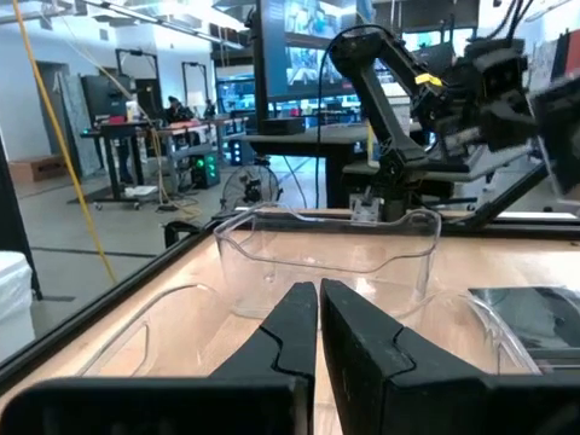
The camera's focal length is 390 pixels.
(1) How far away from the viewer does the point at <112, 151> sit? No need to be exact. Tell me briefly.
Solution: The point at <112, 151> sits 416 centimetres from the camera.
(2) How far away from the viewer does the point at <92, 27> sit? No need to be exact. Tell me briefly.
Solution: The point at <92, 27> sits 453 centimetres from the camera.
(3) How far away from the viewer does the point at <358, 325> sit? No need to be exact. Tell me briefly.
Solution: The point at <358, 325> sits 8 centimetres from the camera.
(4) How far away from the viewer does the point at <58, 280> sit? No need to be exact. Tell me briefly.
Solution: The point at <58, 280> sits 243 centimetres from the camera.
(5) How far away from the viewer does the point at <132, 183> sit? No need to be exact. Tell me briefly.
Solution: The point at <132, 183> sits 444 centimetres from the camera.
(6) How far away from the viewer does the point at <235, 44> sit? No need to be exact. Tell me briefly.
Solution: The point at <235, 44> sits 484 centimetres from the camera.
